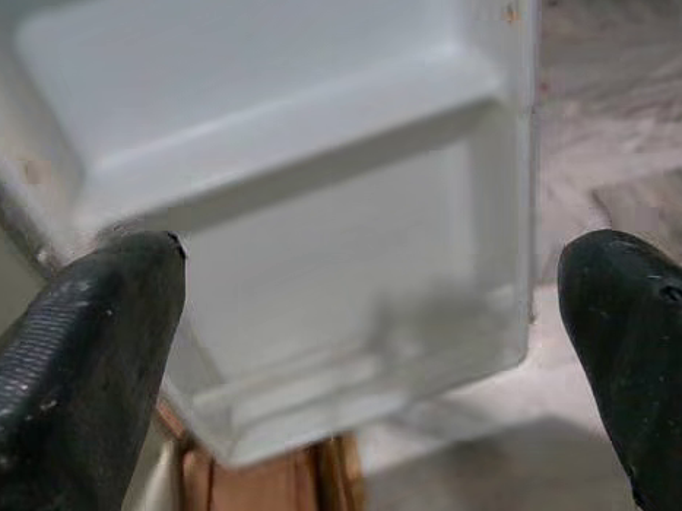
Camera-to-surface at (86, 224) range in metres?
0.428 m
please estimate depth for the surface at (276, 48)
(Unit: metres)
0.420 m
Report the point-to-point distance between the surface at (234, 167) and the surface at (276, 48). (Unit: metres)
0.090 m
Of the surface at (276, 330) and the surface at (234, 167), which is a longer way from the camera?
The surface at (276, 330)
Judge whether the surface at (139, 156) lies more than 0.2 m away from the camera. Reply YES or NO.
YES
